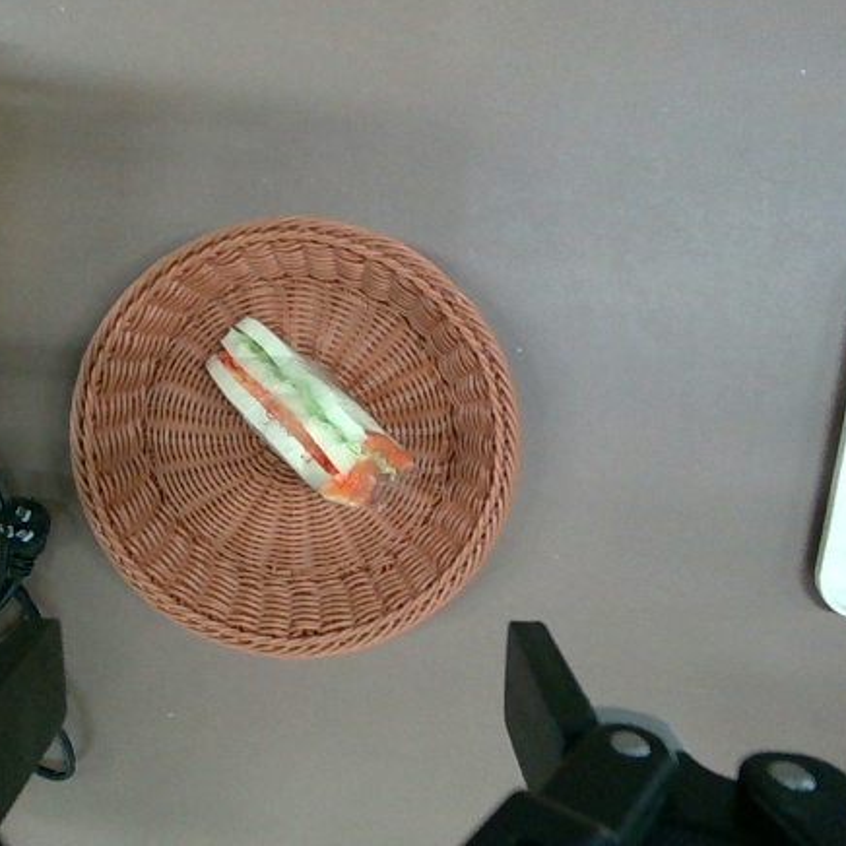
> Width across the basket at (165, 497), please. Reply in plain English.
293 millimeters or so.
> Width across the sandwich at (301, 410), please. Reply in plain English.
I'd estimate 53 millimeters.
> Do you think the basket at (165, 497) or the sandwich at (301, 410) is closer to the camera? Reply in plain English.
The sandwich is nearer the lens.
